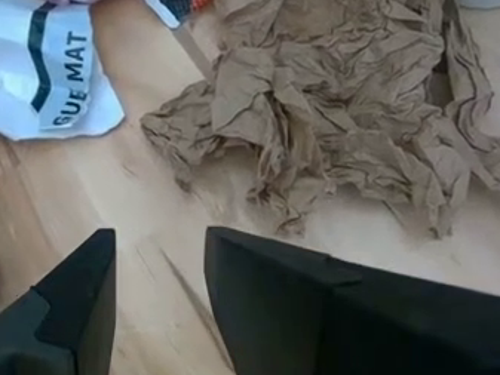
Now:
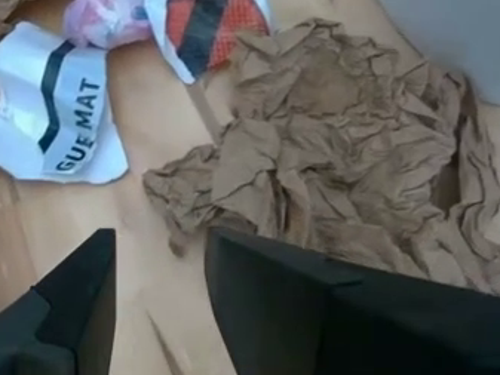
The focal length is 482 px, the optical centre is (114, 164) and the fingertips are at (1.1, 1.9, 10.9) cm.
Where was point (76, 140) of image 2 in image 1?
[69, 95]
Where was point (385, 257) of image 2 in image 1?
[389, 161]
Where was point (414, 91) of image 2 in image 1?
out of view
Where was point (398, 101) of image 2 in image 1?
[383, 10]
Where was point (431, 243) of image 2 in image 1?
[432, 140]
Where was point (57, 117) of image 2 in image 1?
[47, 75]
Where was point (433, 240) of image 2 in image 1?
[434, 137]
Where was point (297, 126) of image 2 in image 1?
[287, 52]
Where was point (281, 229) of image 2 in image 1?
[285, 146]
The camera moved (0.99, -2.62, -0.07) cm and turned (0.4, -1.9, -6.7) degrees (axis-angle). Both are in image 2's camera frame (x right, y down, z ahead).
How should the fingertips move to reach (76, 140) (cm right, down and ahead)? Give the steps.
Match in image 1: (69, 95)
Lens distortion: small
Without the rotation = (69, 95) rotated by (-0.4, 1.9, 6.7) degrees = (93, 95)
Shift in y = 95 - 140 = -45 px
Pixels from centre = 95 - 164 = -69 px
Depth = (focal length * move down - pixels from centre * move ahead) / shift = (482 * (-2.62) - (-69) * (-0.07)) / (-45) = (-1262.84 - 4.83) / (-45) = -1267.67 / (-45) = 28.2 cm
Right of the camera = (x - centre x) * depth / focal length = (76 - 114) * 28.2 / 482 = -2.2 cm
Down from the camera = (y - centre y) * depth / focal length = (140 - 164) * 28.2 / 482 = -1.4 cm
From the fingertips = (right, down, depth) - fingertips = (-2.2, -1.4, 28.2) - (1.1, 1.9, 10.9) = (-3.3, -3.3, 17.3) cm
Between the fingers? no
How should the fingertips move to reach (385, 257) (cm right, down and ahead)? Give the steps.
Match in image 1: (389, 161)
Lens distortion: small
Without the rotation = (389, 161) rotated by (-0.4, 1.9, 6.7) degrees = (409, 198)
Shift in y = 198 - 257 = -59 px
Pixels from centre = 198 - 164 = 34 px
Depth = (focal length * move down - pixels from centre * move ahead) / shift = (482 * (-2.62) - 34 * (-0.07)) / (-59) = (-1262.84 - (-2.38)) / (-59) = -1260.46 / (-59) = 21.4 cm
Right of the camera = (x - centre x) * depth / focal length = (385 - 114) * 21.4 / 482 = 12.0 cm
Down from the camera = (y - centre y) * depth / focal length = (257 - 164) * 21.4 / 482 = 4.1 cm
From the fingertips = (right, down, depth) - fingertips = (12.0, 4.1, 21.4) - (1.1, 1.9, 10.9) = (10.9, 2.2, 10.5) cm
Between the fingers? no
